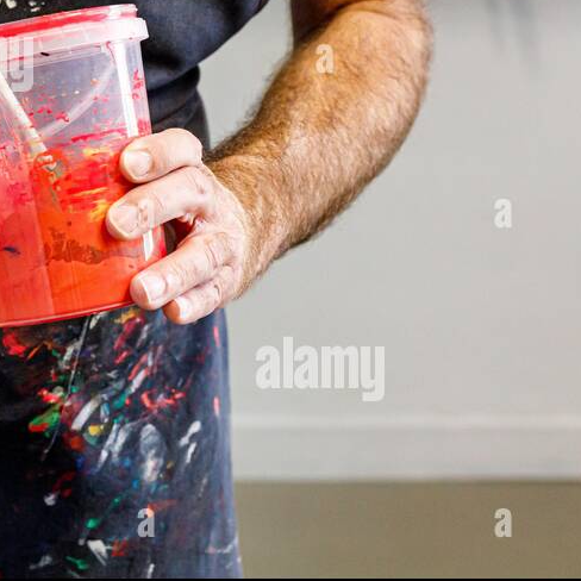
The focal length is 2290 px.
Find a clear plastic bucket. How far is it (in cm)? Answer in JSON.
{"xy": [41, 157], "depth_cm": 142.7}
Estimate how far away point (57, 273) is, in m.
1.44
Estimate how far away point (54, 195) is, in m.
1.43
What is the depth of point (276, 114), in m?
1.76
